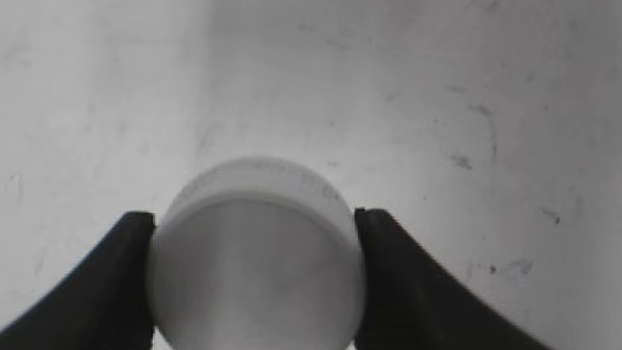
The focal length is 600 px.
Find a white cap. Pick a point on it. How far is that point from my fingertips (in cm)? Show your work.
Where the fingertips would meet: pixel (256, 255), depth ≈ 12.1 cm
White cap: pixel (256, 272), depth ≈ 10.6 cm
Ahead = object depth − fingertip depth = 10.6 − 12.1 = -1.5 cm
Right of the fingertips ≈ 0.0 cm
Down from the fingertips ≈ 0.0 cm
Total distance = √(ahead² + right² + down²) = √((-1.5)² + 0.0² + 0.0²) = 1.5 cm
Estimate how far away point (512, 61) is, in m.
0.148
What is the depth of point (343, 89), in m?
0.155
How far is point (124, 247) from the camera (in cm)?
10.0
